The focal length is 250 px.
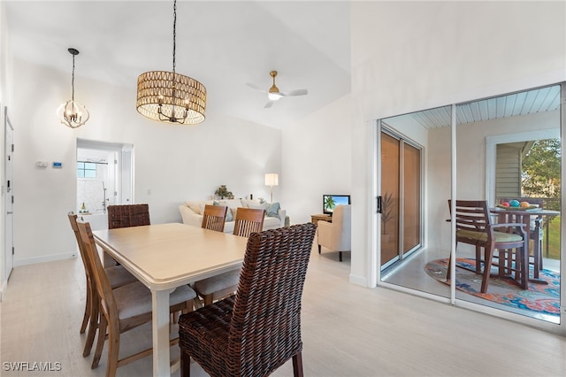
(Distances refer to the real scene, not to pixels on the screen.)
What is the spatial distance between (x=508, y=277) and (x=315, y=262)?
2232mm

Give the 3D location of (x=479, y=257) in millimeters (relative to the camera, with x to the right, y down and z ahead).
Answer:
(1966, 685, 2479)

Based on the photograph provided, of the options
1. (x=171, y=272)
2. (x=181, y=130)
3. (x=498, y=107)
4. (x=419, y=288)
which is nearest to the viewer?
(x=171, y=272)

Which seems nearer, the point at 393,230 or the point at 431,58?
the point at 431,58

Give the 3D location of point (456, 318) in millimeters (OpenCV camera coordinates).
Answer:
(1520, 1133, 2170)

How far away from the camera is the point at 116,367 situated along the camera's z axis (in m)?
1.31

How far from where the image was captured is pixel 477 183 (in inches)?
94.4

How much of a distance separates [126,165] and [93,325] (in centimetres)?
409

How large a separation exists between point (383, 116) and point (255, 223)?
1.84 m

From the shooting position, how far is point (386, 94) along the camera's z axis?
2.75 meters

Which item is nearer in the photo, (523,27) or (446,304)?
(523,27)

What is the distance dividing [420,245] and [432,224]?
39 cm

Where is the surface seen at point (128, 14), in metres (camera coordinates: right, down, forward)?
(-1.86, -2.10, 3.00)

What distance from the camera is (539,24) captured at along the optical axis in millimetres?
1929

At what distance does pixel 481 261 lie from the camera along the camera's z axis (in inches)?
97.7

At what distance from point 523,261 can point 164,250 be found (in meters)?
3.07

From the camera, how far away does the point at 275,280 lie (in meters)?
1.08

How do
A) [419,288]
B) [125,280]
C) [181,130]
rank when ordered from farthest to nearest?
[181,130] → [419,288] → [125,280]

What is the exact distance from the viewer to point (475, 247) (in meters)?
2.47

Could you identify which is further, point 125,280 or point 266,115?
point 266,115

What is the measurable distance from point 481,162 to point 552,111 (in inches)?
23.6

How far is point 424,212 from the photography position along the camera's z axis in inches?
116

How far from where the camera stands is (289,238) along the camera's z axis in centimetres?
104
